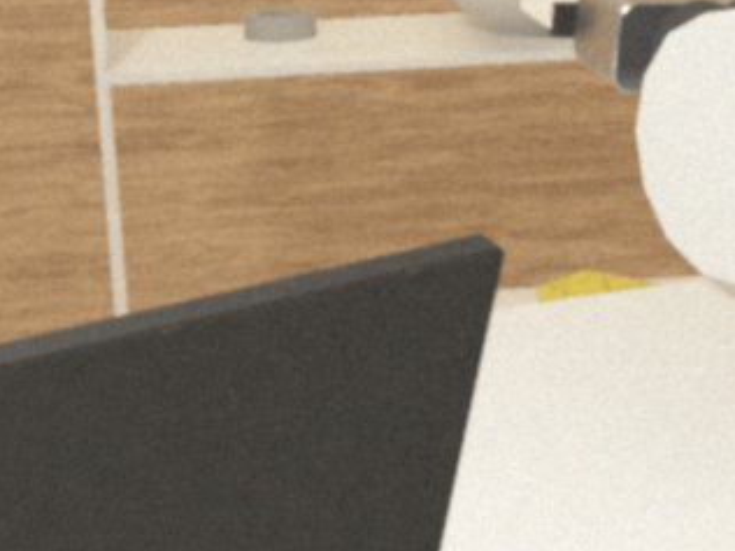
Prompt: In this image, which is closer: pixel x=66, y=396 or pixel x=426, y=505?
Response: pixel x=66, y=396

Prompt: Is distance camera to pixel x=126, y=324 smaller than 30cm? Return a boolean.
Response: false

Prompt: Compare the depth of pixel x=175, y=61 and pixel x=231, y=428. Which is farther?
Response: pixel x=175, y=61

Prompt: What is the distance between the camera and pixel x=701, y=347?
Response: 109cm

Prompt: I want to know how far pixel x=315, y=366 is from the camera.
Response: 42cm

